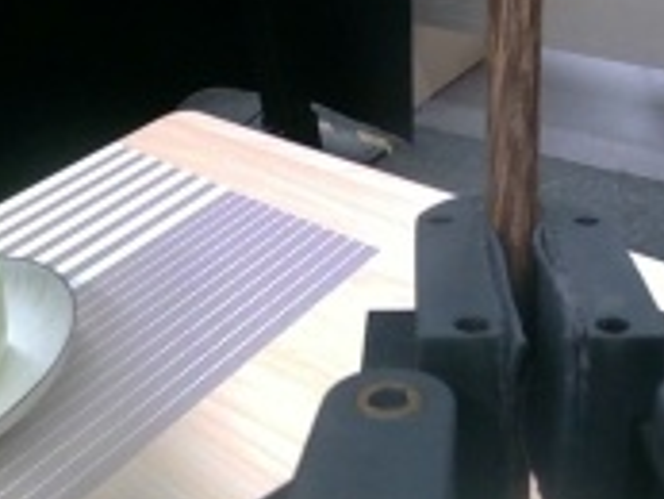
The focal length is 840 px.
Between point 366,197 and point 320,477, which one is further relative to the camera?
point 366,197

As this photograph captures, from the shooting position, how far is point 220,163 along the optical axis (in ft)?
2.251

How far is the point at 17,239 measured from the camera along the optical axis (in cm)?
64.0

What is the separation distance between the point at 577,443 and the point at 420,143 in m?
1.936

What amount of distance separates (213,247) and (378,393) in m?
0.524

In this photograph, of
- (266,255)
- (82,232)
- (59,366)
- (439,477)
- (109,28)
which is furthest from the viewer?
(109,28)

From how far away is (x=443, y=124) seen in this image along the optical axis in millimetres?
2040

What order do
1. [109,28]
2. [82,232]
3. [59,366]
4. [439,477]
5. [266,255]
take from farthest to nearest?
[109,28] → [82,232] → [266,255] → [59,366] → [439,477]

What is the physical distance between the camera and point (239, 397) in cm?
47.0

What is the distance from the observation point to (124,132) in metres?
1.888

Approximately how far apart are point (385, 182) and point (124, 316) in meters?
0.210

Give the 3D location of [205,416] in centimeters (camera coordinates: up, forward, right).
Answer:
(-8.9, 46.2, -6.6)

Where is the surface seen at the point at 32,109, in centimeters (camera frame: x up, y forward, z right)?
(27.5, 169.1, -57.7)

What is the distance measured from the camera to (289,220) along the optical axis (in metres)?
0.605

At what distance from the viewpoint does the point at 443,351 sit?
0.255ft

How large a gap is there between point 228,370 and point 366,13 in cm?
121.8

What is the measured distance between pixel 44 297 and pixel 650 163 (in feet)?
4.948

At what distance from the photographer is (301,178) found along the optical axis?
648 millimetres

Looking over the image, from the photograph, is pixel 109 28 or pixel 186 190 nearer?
pixel 186 190

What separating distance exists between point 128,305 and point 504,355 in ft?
1.634

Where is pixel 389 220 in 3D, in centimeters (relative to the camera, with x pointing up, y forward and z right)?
(2.1, 58.5, 4.2)

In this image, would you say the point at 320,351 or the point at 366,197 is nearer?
the point at 320,351

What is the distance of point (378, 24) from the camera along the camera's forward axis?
158.0 centimetres
